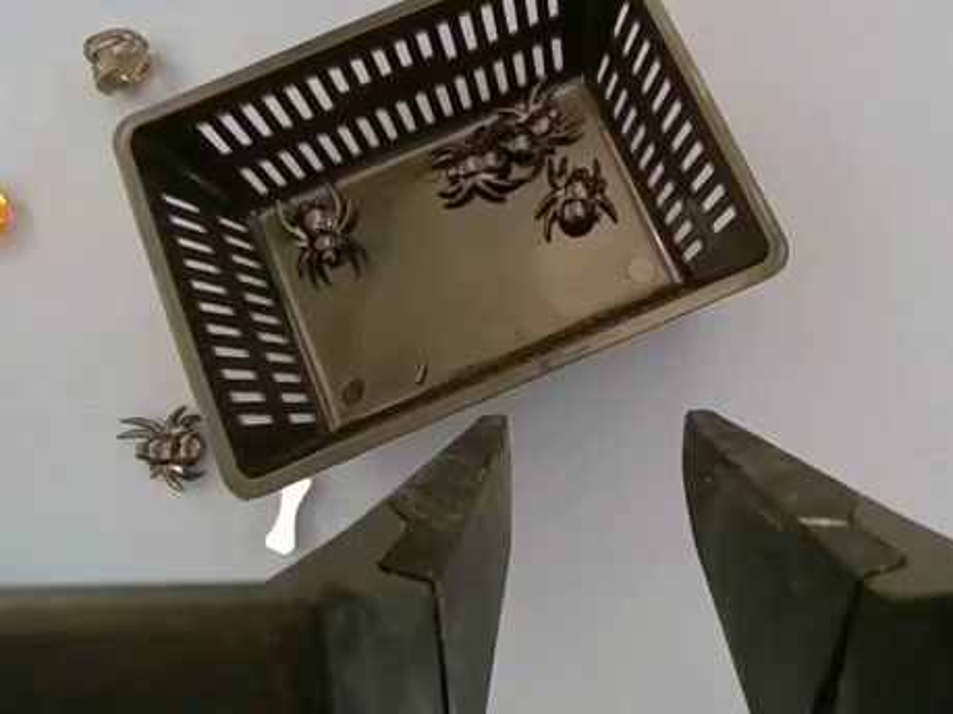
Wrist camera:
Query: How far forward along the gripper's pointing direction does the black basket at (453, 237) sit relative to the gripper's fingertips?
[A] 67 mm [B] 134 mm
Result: B
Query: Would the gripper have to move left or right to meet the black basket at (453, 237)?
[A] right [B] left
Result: B
